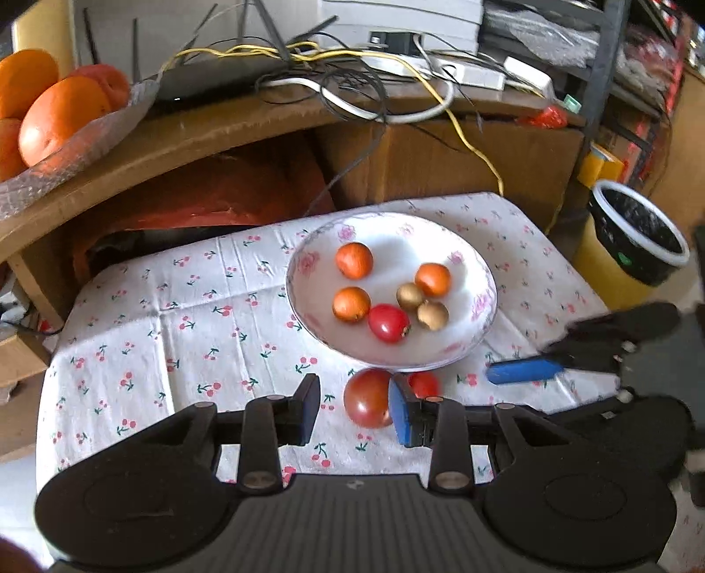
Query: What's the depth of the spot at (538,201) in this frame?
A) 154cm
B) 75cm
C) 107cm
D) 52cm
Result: D)
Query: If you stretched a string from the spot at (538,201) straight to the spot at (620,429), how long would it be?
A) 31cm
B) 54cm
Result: B)
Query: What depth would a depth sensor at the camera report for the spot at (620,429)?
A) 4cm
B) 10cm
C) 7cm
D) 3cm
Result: B)
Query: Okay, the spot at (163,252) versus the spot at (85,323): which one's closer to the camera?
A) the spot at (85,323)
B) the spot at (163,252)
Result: A)
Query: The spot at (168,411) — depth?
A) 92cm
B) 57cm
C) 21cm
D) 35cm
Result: C)
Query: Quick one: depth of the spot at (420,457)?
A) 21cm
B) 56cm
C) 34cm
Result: A)
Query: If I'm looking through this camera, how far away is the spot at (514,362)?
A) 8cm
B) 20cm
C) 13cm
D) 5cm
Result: B)
